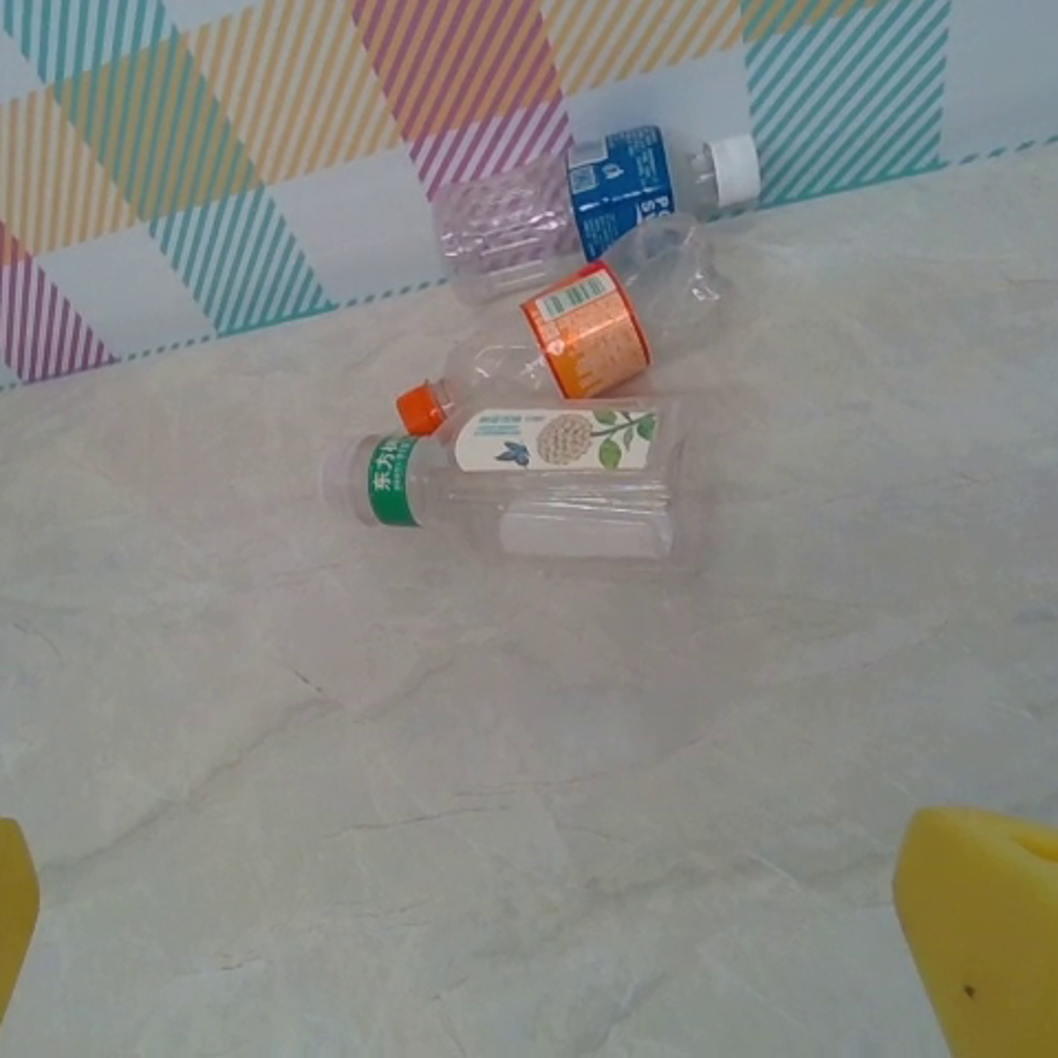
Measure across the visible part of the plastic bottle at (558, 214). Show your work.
Physical size ≈ 17.1 cm
Edges: (441, 252), (754, 151)
Size in pixels = √((754 − 441)² + (252 − 151)²) = 329 px
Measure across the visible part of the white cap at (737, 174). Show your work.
Physical size ≈ 3.1 cm
Edges: (730, 136), (742, 201)
Size in pixels = √((742 − 730)² + (201 − 136)²) = 66 px
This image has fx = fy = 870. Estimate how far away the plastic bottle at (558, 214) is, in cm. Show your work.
Depth = focal length × physical size / size in pixels = 870 × 17.1 / 329 = 45.2 cm
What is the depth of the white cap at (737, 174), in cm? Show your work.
Depth = focal length × physical size / size in pixels = 870 × 3.1 / 66 = 40.9 cm
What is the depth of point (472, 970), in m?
0.281
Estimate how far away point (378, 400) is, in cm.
47.1
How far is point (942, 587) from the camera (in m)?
0.302
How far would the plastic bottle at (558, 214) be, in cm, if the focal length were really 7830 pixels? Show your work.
Depth = focal length × physical size / size in pixels = 7830 × 17.1 / 329 = 407.0 cm
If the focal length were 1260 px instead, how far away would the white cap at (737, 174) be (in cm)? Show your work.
Depth = focal length × physical size / size in pixels = 1260 × 3.1 / 66 = 59.2 cm
